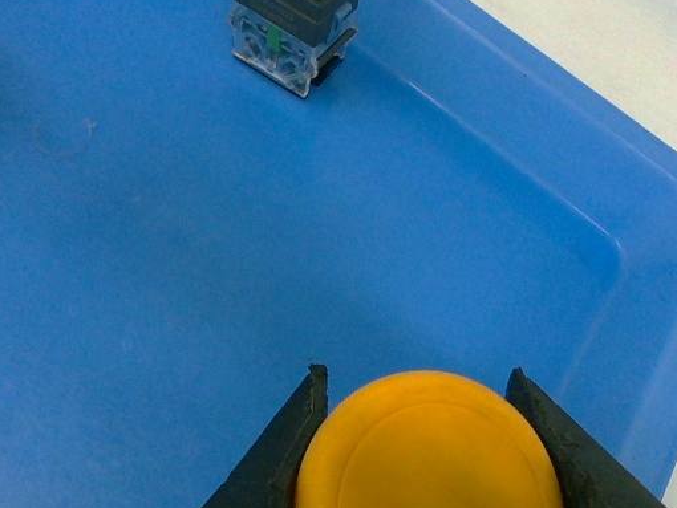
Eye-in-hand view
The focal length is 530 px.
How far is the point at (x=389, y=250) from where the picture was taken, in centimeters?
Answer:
17.6 cm
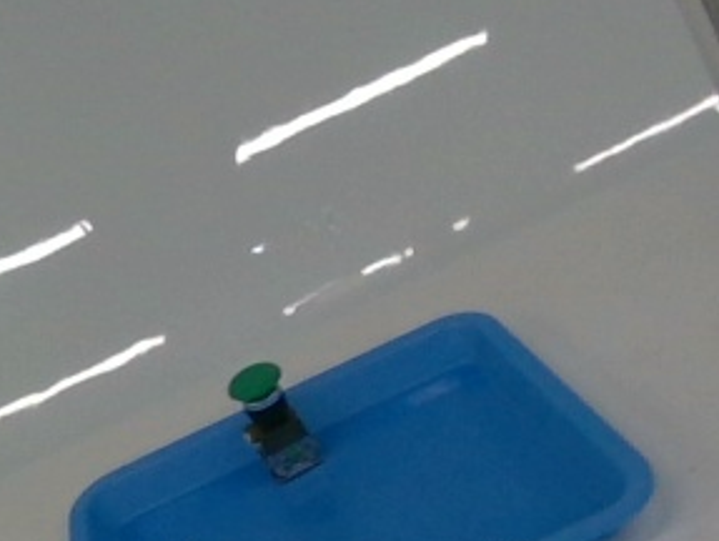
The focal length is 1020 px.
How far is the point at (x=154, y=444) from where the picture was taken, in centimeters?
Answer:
78.3 cm
